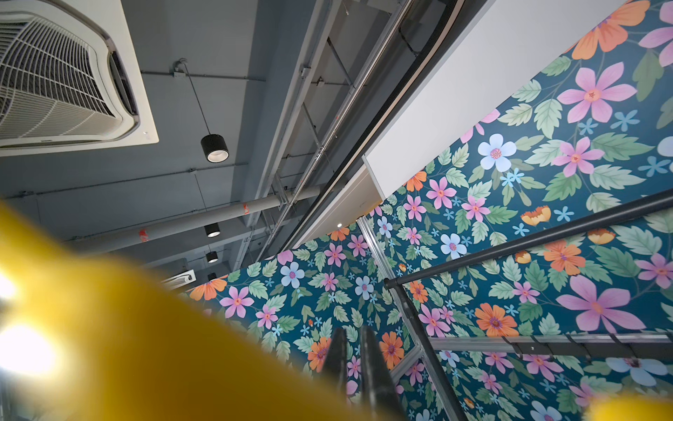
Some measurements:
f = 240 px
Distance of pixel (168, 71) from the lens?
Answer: ~77.3 inches
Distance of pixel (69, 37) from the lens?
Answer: ~36.1 inches
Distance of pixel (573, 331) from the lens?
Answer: ~21.2 inches
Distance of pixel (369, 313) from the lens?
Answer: ~36.5 inches
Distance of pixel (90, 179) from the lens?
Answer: ~101.9 inches
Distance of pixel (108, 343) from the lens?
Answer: ~1.8 inches
